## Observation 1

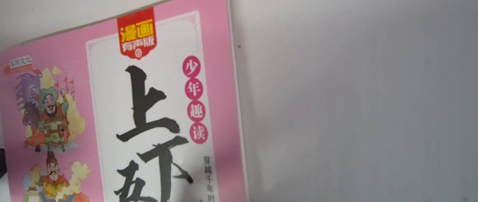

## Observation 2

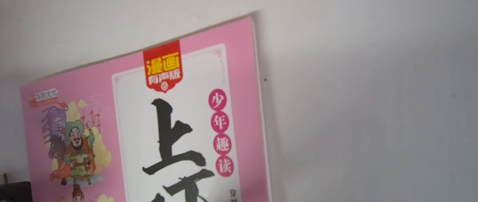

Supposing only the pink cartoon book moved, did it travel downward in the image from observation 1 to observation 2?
yes
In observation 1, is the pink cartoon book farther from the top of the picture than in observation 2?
no
